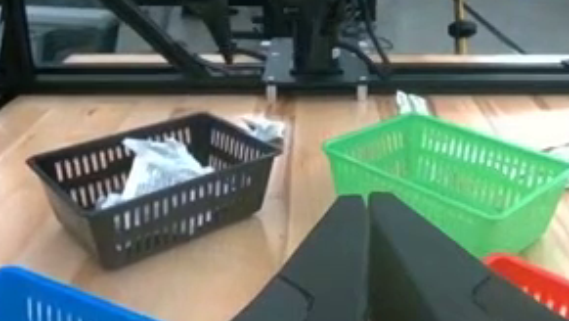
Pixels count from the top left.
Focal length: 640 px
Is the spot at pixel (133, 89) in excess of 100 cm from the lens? no
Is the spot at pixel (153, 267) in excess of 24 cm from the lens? yes
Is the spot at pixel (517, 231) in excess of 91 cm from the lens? no
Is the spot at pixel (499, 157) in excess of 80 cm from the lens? no
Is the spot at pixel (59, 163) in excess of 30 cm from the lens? yes
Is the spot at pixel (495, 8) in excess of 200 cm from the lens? yes
